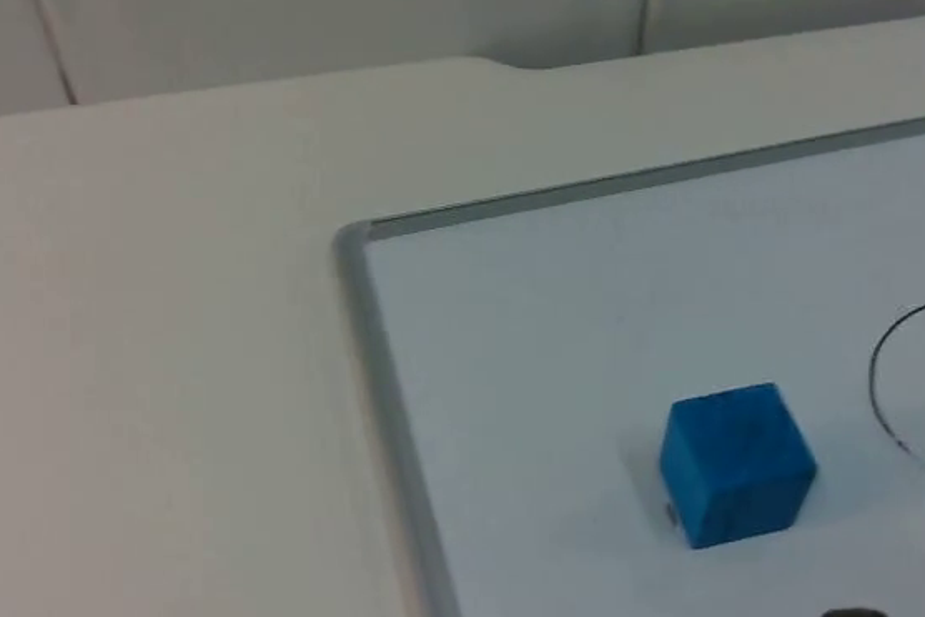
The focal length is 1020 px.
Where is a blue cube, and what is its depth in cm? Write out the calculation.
Position in the image: (739, 464)
Edge pixels: (720, 392), (754, 536)
Size in pixels = sqrt((754 - 720)^2 + (536 - 392)^2) = 148 px
Real size: about 6.8 cm
Distance from the camera = focal length * real size / size in pixels = 1020 * 6.8 / 148 = 46.9 cm
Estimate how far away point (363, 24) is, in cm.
69.0
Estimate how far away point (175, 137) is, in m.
0.65
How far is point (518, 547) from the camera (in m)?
0.46
